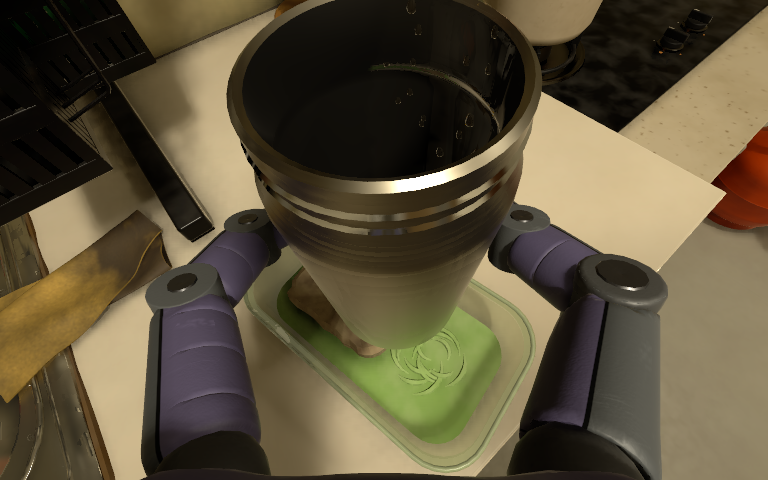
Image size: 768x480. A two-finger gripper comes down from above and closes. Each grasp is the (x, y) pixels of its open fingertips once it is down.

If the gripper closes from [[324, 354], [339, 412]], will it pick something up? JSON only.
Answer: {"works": false, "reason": "finger_hits_object"}

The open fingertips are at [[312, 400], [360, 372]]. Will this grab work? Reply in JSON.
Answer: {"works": true}

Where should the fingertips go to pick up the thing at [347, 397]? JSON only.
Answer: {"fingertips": [[328, 407], [353, 374]]}

